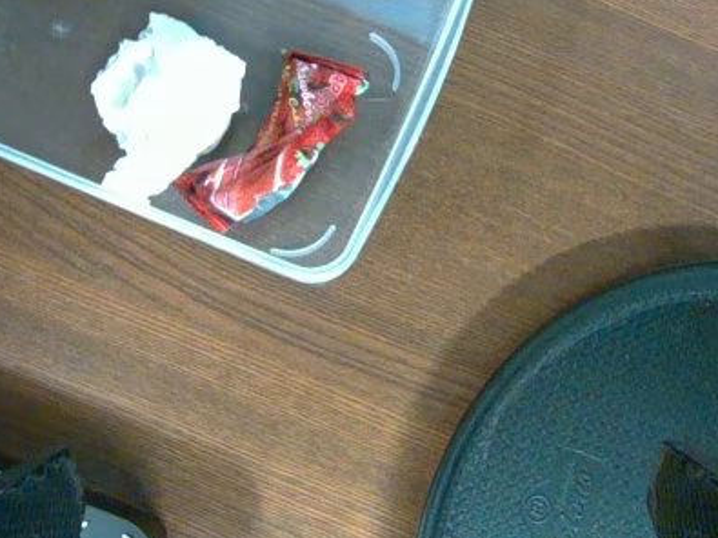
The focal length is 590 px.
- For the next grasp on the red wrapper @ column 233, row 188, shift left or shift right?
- left
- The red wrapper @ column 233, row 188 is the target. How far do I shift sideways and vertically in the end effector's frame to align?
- 0.069 m to the left, 0.022 m down
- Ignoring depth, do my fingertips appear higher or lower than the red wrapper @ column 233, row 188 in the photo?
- lower
